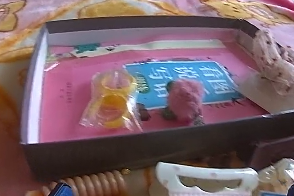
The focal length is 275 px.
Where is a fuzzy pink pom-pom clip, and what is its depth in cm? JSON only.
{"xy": [185, 98], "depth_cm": 23.3}
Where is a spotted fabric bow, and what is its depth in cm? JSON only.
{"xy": [278, 63], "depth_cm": 26.6}
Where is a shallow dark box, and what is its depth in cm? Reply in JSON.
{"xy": [134, 148], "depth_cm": 18.6}
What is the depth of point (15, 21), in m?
0.40
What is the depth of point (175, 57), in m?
0.35
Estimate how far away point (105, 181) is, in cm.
17.7
